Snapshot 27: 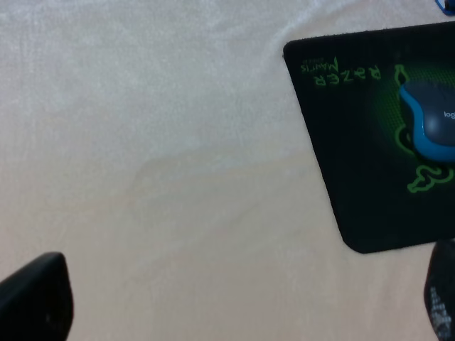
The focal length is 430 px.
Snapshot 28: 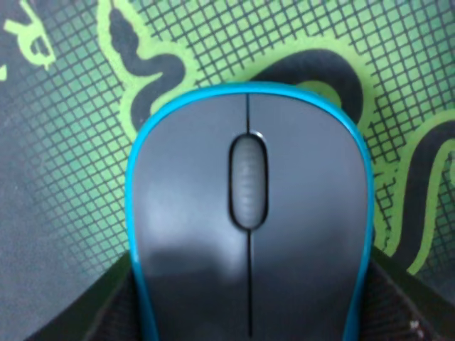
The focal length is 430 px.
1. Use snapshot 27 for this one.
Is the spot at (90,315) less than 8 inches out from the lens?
Yes.
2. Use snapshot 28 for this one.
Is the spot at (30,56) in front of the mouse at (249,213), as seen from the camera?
No.
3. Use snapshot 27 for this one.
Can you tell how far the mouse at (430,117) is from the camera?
15.2 inches.
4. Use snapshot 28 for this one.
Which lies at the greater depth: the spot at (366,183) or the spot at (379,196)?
The spot at (379,196).
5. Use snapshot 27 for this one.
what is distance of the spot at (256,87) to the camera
17.5 inches.
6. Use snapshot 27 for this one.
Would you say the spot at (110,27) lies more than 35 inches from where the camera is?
No.
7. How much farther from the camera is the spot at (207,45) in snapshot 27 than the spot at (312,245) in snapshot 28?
15.0 inches.
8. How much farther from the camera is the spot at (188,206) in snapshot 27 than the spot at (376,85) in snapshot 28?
9.6 inches.
